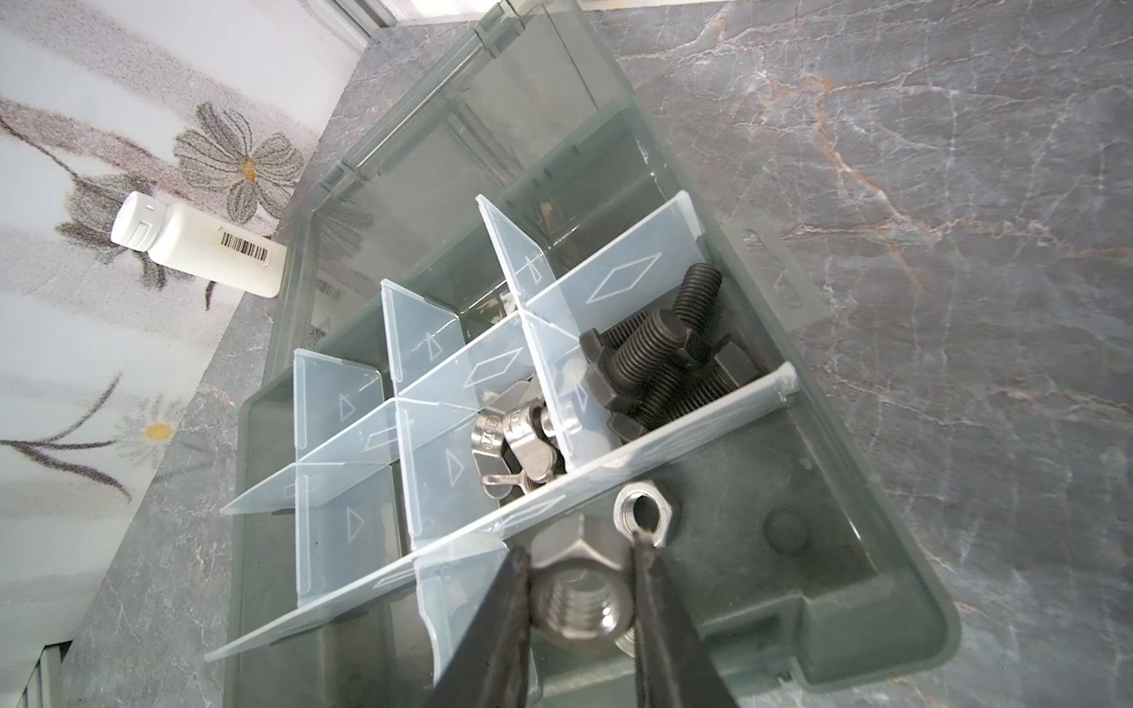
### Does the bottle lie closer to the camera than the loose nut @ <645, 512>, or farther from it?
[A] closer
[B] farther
B

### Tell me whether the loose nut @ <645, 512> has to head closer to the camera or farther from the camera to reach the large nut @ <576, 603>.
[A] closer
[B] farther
A

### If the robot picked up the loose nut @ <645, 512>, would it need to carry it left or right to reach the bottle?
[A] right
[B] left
B

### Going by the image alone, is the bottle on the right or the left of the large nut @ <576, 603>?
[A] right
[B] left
B

